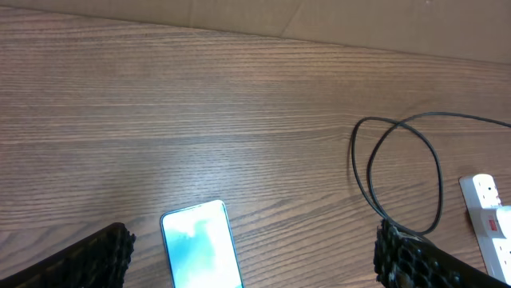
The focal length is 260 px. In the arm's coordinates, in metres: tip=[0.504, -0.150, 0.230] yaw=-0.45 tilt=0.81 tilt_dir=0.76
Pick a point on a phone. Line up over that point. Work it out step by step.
Phone: pixel (196, 227)
Spot straight below the gripper: (187, 225)
Gap right in the image ≈ 0.010 m
Gap up in the image ≈ -0.003 m
Image right, in the arm's axes = (cos(yaw), sin(yaw)) = (cos(-0.45), sin(-0.45)) = (0.900, -0.435)
Image up, in the arm's axes = (-sin(yaw), cos(yaw)) = (0.435, 0.900)
Move = gap right × image right + gap up × image up = 0.010 × (0.900, -0.435) + (-0.003) × (0.435, 0.900) = (0.008, -0.007) m
Target = tip + move = (0.504, -0.150) + (0.008, -0.007) = (0.512, -0.157) m
Length of the move = √(0.008² + (-0.007)²) = 0.011 m
Lined up before moving (within 0.02 m)? 0.011 < 0.02, so yes
